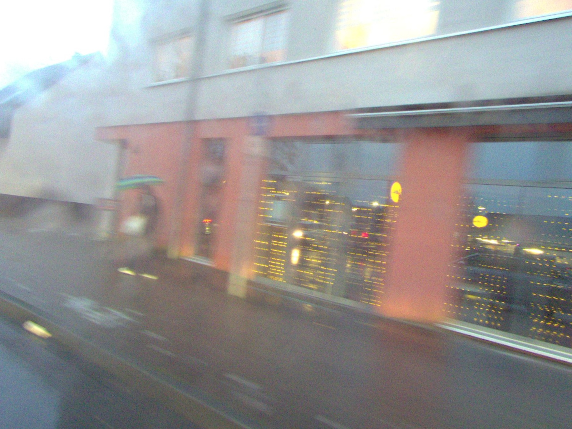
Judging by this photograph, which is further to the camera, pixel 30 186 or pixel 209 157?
pixel 30 186

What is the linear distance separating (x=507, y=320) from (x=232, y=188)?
18.6 feet

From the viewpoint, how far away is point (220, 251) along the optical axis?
26.1 ft

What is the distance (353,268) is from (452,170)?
238 centimetres

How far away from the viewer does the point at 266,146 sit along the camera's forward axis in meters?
5.98

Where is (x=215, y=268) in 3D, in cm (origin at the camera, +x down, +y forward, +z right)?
(117, 795, -157)

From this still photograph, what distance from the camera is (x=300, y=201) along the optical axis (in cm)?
700

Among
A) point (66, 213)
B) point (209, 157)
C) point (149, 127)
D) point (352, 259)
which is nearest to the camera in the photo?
point (352, 259)

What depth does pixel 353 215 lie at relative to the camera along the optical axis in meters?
6.33

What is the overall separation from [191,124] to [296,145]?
117 inches

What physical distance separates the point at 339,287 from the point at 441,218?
2.15 metres

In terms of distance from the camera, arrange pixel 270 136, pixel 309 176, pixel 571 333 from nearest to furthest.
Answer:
1. pixel 571 333
2. pixel 270 136
3. pixel 309 176

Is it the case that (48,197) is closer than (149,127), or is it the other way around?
(149,127)

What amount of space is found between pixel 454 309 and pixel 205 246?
5.25m

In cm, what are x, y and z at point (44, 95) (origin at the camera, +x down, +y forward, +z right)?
(-564, 1792, -1189)

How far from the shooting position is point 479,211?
5.16 metres

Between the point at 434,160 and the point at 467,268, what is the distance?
5.42 feet

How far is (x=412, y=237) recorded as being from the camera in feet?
18.2

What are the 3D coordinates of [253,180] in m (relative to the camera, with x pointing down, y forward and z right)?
(-0.55, 5.90, -0.54)

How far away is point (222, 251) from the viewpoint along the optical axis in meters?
7.90

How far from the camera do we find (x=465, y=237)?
17.1 ft

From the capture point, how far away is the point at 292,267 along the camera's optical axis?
7092 mm
